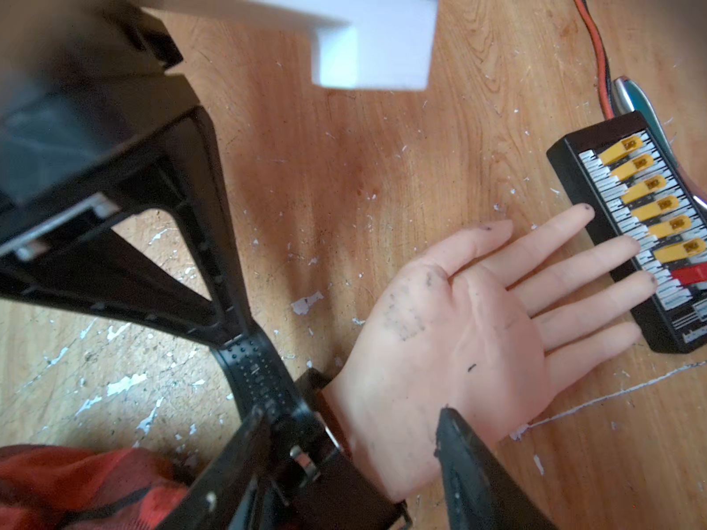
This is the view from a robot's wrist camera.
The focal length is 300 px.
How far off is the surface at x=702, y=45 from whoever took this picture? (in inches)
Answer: 10.0
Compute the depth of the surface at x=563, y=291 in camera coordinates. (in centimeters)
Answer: 16.6
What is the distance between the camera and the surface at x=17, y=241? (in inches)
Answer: 2.6
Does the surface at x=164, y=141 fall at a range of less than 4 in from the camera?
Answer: Yes
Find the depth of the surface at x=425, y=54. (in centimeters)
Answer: 7.6
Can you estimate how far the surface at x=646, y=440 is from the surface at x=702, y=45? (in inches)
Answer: 12.4
